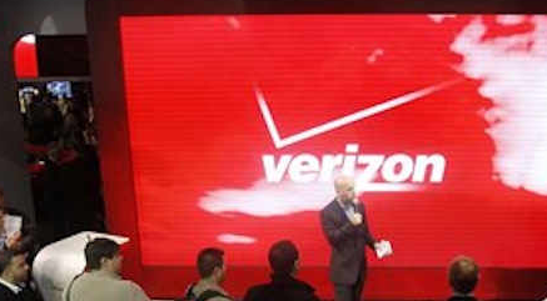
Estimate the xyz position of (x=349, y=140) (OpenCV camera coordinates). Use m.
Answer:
(0.71, -0.09, 6.88)

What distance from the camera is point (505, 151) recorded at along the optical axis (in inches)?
264

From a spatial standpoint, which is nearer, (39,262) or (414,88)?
(39,262)

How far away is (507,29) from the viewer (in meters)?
6.49

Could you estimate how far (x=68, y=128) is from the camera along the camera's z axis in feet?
34.2

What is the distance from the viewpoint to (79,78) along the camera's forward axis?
14.2 meters

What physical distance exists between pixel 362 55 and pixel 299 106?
2.42 ft

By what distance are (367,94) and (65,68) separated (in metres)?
10.7

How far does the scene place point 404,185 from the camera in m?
6.89

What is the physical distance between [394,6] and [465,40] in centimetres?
69

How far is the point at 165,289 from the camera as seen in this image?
24.3 feet

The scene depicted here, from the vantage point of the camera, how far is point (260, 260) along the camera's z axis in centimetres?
721

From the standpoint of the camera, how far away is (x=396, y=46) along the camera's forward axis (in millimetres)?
6636

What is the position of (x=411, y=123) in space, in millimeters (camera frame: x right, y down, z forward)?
(1257, -252, 6769)

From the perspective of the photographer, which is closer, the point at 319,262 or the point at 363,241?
the point at 363,241

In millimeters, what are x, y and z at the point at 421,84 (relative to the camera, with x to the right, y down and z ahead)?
(1331, -598, 6694)

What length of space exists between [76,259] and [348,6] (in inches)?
124

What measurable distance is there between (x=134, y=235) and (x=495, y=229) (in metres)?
3.46

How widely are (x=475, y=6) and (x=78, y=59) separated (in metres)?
11.4

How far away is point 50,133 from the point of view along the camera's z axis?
13.0m
